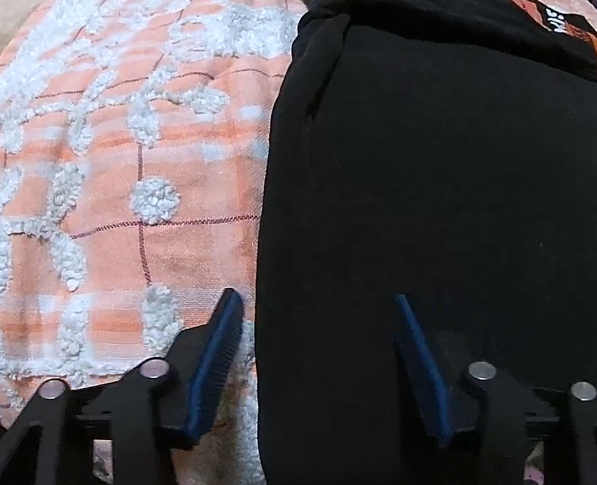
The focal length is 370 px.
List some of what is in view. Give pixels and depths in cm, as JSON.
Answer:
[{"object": "peach-and-white checked blanket", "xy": [97, 152], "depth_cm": 13.6}, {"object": "black garment", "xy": [486, 175], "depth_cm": 14.4}]

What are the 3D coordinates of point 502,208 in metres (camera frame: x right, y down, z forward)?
(0.086, -0.013, 0.137)

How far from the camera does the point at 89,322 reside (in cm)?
11.5

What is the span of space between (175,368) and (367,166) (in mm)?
100

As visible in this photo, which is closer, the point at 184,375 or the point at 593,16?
the point at 184,375

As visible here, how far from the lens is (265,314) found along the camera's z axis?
11.3cm

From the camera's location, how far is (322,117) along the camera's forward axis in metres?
0.143

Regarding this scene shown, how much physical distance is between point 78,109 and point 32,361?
11.6 centimetres

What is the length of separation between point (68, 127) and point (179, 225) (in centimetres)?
8.0

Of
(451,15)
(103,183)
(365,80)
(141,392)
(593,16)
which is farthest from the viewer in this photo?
(593,16)

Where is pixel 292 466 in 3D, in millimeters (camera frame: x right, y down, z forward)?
(-3, 66, 93)

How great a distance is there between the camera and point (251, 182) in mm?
135

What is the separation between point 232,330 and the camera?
0.341 feet

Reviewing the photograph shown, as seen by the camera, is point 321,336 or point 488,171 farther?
point 488,171

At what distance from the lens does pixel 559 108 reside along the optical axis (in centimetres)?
18.1

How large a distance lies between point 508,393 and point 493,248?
0.079 metres

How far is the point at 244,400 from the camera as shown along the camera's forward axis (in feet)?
0.349

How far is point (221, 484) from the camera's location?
0.309 feet
